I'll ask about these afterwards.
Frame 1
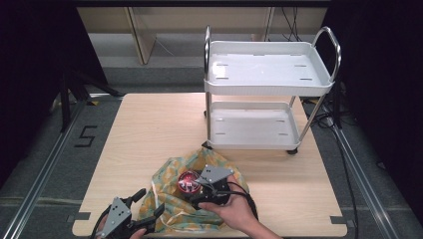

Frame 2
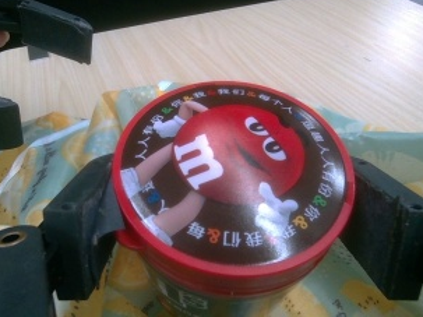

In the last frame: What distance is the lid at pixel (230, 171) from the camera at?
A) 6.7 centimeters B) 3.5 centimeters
A
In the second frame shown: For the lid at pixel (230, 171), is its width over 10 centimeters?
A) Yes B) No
B
